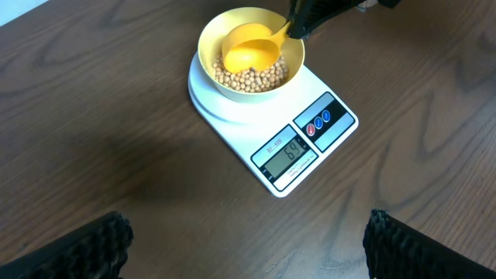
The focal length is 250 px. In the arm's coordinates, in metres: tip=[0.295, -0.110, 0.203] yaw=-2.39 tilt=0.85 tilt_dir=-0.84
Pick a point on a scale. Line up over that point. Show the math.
Scale: at (283, 132)
Where the gripper would land: (245, 238)
Gap right in the image ≈ 0.045 m
Gap up in the image ≈ 0.121 m
Image right, in the arm's axes = (cos(yaw), sin(yaw)) = (cos(-2.39), sin(-2.39)) = (-0.731, -0.683)
Image up, in the arm's axes = (-sin(yaw), cos(yaw)) = (0.683, -0.731)
Move = gap right * image right + gap up * image up = 0.045 * (-0.731, -0.683) + 0.121 * (0.683, -0.731) = (0.050, -0.119) m
Target = tip + move = (0.295, -0.110) + (0.050, -0.119) = (0.345, -0.229) m
Length of the move = sqrt(0.050^2 + (-0.119)^2) = 0.129 m
Lined up before the move (within 0.02 m)? 0.129 >= 0.02, so no
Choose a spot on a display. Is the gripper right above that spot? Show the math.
Display: at (290, 153)
Where the gripper would land: (245, 238)
Gap right in the image ≈ 0.053 m
Gap up in the image ≈ 0.096 m
Image right, in the arm's axes = (cos(yaw), sin(yaw)) = (cos(-2.39), sin(-2.39)) = (-0.731, -0.683)
Image up, in the arm's axes = (-sin(yaw), cos(yaw)) = (0.683, -0.731)
Move = gap right * image right + gap up * image up = 0.053 * (-0.731, -0.683) + 0.096 * (0.683, -0.731) = (0.027, -0.106) m
Target = tip + move = (0.295, -0.110) + (0.027, -0.106) = (0.322, -0.216) m
Length of the move = sqrt(0.027^2 + (-0.106)^2) = 0.109 m
Lined up (within 0.02 m)? 0.109 >= 0.02, so no
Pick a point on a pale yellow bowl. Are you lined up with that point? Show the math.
Pale yellow bowl: at (240, 15)
Where the gripper would land: (245, 238)
Gap right in the image ≈ -0.010 m
Gap up in the image ≈ 0.247 m
Image right, in the arm's axes = (cos(yaw), sin(yaw)) = (cos(-2.39), sin(-2.39)) = (-0.731, -0.683)
Image up, in the arm's axes = (-sin(yaw), cos(yaw)) = (0.683, -0.731)
Move = gap right * image right + gap up * image up = -0.010 * (-0.731, -0.683) + 0.247 * (0.683, -0.731) = (0.176, -0.174) m
Target = tip + move = (0.295, -0.110) + (0.176, -0.174) = (0.471, -0.284) m
Length of the move = sqrt(0.176^2 + (-0.174)^2) = 0.247 m
Lined up (within 0.02 m)? 0.247 >= 0.02, so no
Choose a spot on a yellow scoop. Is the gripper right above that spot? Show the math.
Yellow scoop: at (250, 43)
Where the gripper would land: (245, 238)
Gap right in the image ≈ 0.002 m
Gap up in the image ≈ 0.185 m
Image right, in the arm's axes = (cos(yaw), sin(yaw)) = (cos(-2.39), sin(-2.39)) = (-0.731, -0.683)
Image up, in the arm's axes = (-sin(yaw), cos(yaw)) = (0.683, -0.731)
Move = gap right * image right + gap up * image up = 0.002 * (-0.731, -0.683) + 0.185 * (0.683, -0.731) = (0.125, -0.137) m
Target = tip + move = (0.295, -0.110) + (0.125, -0.137) = (0.420, -0.247) m
Length of the move = sqrt(0.125^2 + (-0.137)^2) = 0.185 m
Lined up (within 0.02 m)? 0.185 >= 0.02, so no
